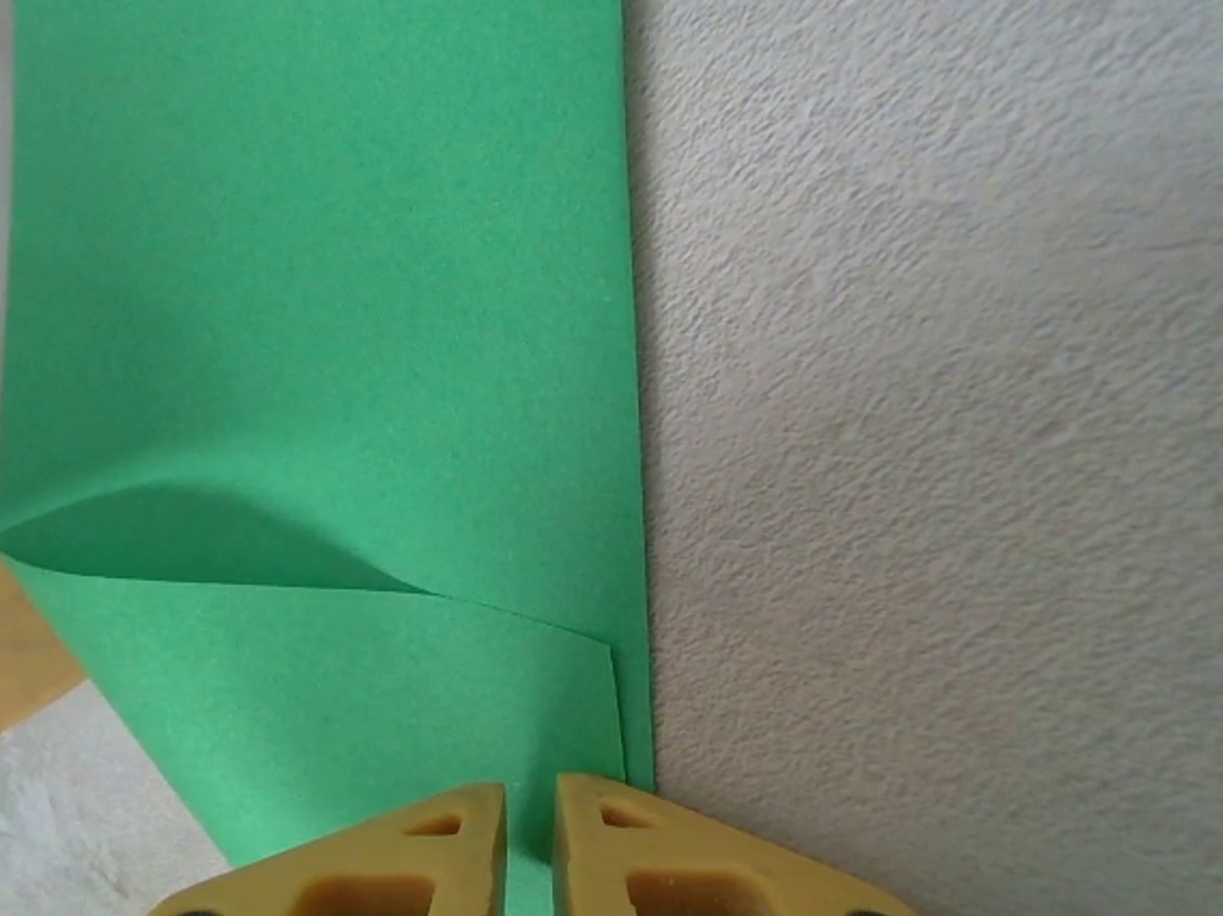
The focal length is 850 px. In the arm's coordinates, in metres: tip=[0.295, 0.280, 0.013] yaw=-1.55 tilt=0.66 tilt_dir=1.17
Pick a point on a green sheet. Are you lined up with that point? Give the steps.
Green sheet: pixel (317, 478)
Going straight down, the gripper lands at: (537, 816)
Offset right in the image ≈ -0.031 m
Offset up in the image ≈ 0.036 m
Image right, in the arm's axes = (cos(yaw), sin(yaw)) = (cos(-1.55), sin(-1.55)) = (0.021, -1.000)
Image up, in the arm's axes = (-sin(yaw), cos(yaw)) = (1.000, 0.021)
Move = offset right · image right + offset up · image up = -0.031 · (0.021, -1.000) + 0.036 · (1.000, 0.021) = (0.035, 0.032) m
Target = tip + move = (0.295, 0.280) + (0.035, 0.032) = (0.330, 0.312) m
Distance to move = √(0.035² + 0.032²) = 0.047 m
Lined up (within 0.02 m)? 0.047 ≥ 0.02, so no
